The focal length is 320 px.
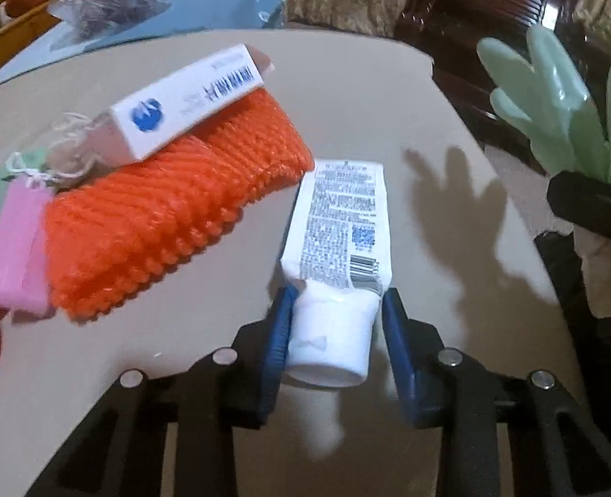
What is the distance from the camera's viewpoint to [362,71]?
278 millimetres

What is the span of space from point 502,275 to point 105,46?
1.783 ft

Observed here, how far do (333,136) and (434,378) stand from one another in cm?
17.8

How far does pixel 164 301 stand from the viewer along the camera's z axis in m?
0.14

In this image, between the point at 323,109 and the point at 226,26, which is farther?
the point at 226,26

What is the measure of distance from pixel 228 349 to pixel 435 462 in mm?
95

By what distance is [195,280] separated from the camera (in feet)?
0.47

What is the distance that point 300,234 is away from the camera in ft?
0.45

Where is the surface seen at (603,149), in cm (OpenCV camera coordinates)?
(10.5, -3.3, 7.1)

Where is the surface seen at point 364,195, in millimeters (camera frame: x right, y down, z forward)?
(30, -27, 160)

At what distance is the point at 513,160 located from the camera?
1015 mm

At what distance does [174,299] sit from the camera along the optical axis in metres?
0.14

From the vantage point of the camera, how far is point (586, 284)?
80 mm

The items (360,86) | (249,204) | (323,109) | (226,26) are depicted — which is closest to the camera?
(249,204)

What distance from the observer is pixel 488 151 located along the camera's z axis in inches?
40.57

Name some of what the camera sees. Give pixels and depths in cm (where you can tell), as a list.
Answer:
- white toothpaste tube (341, 219): 14.7 cm
- orange mesh bag (170, 213)
- beige table (377, 89): 25.8 cm
- pink sponge (18, 244)
- white-and-blue carton (186, 110): 14.6 cm

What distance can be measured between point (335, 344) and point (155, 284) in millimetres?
93

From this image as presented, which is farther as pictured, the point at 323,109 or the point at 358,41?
the point at 358,41
